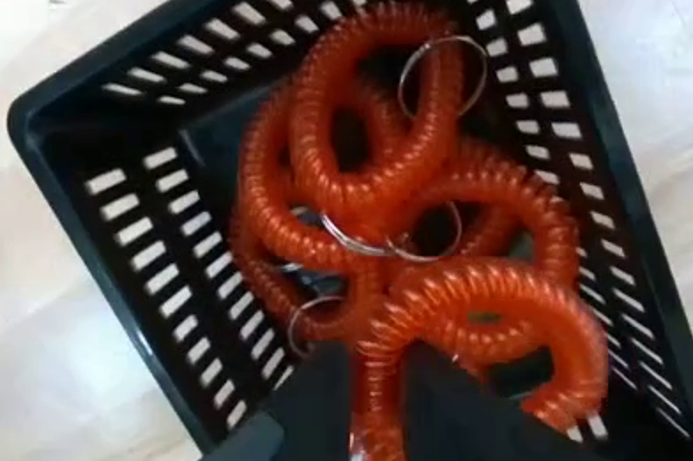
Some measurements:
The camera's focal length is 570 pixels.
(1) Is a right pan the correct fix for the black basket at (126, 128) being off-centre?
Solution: no
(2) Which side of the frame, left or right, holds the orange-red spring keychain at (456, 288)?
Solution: right
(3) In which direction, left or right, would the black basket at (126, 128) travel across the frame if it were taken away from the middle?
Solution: left
